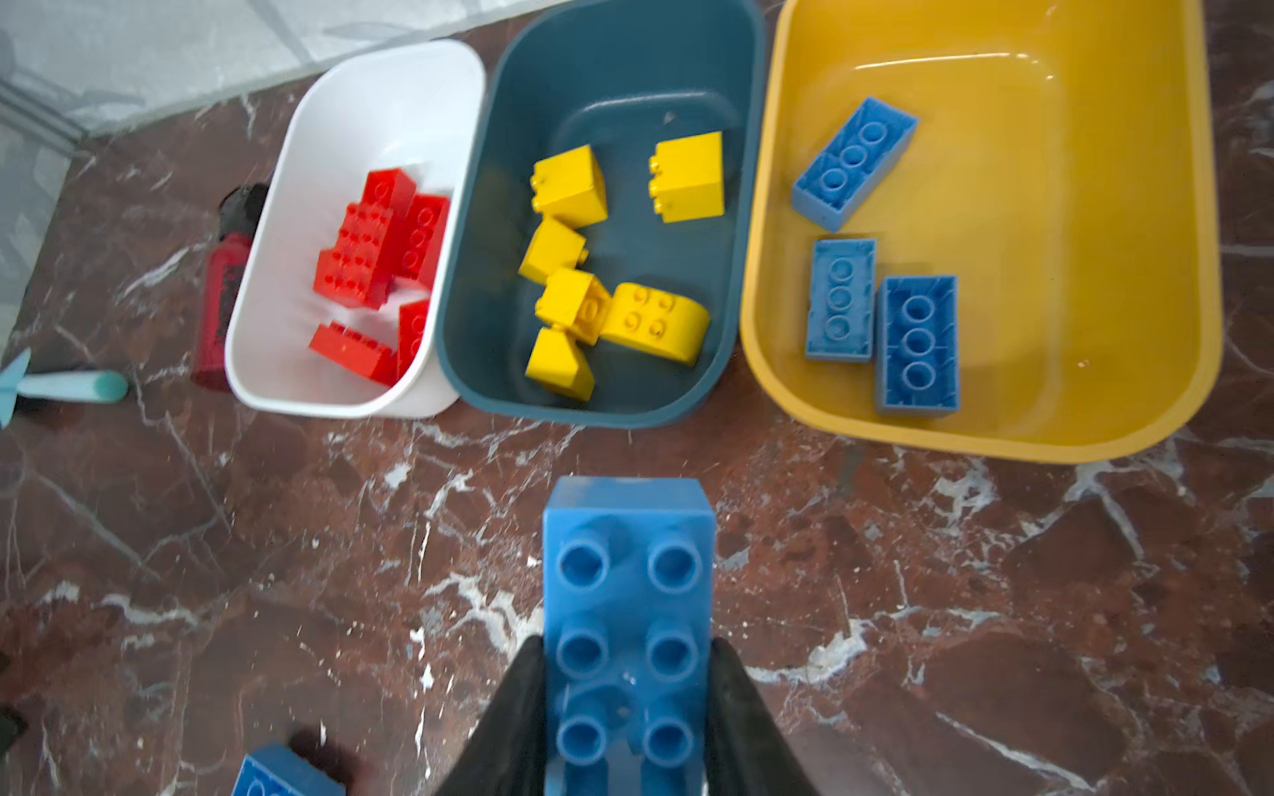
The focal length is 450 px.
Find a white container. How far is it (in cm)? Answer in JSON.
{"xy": [387, 111], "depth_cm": 35.3}
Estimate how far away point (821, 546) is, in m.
0.235
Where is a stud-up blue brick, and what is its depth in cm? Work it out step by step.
Location: (864, 150)
Edges: (831, 142), (879, 183)
Span in the image = sqrt((879 - 831)**2 + (183 - 142)**2) = 63 px
Real span ~ 3.7 cm
Distance = focal length * real span / span in the image = 450 * 3.7 / 63 = 26.4 cm
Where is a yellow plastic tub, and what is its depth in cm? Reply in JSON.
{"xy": [1046, 194], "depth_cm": 23.7}
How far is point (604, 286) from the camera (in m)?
0.300
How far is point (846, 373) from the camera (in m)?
0.247
